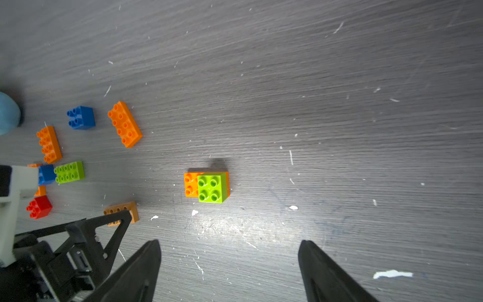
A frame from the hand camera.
**Question:** Seen from the reverse side of a transparent slide of this photo, which side of the orange oblong brick @ (124, 124) is the green square brick @ (212, 181) on: left or right?
[a] left [b] right
**Answer:** a

**Question:** Reading this image like a line of English text, which would you reach first, the blue brick @ (81, 114) or the green square brick @ (212, 181)?
[a] the blue brick [b] the green square brick
**Answer:** a

**Question:** Stitching this image onto the left end of a panorama, would the orange oblong brick @ (124, 124) sit nearer the stitch line than the far edge?
[a] no [b] yes
**Answer:** a

